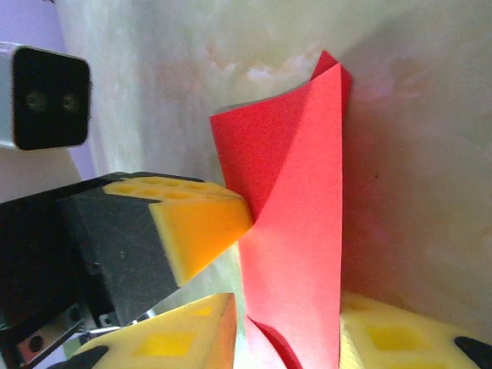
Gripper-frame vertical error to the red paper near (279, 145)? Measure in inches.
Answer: 1.3 in up
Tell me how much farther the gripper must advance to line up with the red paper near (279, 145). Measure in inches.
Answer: 1.7 in
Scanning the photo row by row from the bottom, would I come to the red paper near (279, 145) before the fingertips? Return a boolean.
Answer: false
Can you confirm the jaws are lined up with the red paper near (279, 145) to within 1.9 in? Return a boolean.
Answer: true
